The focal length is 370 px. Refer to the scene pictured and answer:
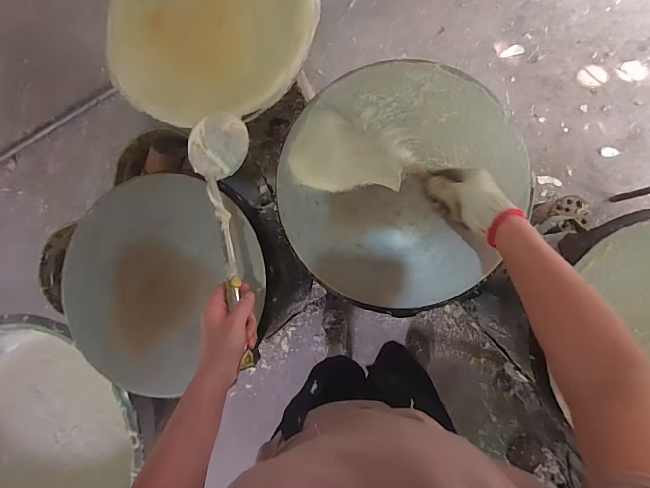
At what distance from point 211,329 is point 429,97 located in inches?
18.48

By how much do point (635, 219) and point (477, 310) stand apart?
0.52 meters

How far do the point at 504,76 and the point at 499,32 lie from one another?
164 mm

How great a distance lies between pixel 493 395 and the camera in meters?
1.33

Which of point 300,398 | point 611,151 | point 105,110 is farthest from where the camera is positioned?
point 105,110

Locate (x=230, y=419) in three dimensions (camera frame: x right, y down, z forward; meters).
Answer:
(-0.362, 0.673, 1.437)

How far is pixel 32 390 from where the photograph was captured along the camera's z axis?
0.88 meters

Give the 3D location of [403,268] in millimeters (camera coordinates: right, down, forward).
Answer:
(127, 40, 604)

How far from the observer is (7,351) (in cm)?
88.7

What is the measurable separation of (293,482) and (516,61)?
1525 millimetres

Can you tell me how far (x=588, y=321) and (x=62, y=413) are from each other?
1.06m

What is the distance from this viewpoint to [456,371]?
4.466 ft

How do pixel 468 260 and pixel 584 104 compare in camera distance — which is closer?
pixel 468 260

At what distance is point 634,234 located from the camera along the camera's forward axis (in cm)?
54.8

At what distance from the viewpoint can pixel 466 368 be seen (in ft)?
4.45

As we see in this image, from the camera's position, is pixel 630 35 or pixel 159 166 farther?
pixel 630 35

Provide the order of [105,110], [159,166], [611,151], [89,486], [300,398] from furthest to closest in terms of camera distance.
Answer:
[105,110] > [611,151] > [159,166] > [89,486] > [300,398]

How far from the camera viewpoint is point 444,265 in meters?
0.59

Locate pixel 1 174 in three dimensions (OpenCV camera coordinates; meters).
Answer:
(-1.488, -0.319, 1.726)

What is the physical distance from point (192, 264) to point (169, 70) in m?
0.35

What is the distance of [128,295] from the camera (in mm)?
645

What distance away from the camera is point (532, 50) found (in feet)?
4.40

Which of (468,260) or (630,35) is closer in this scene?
(468,260)
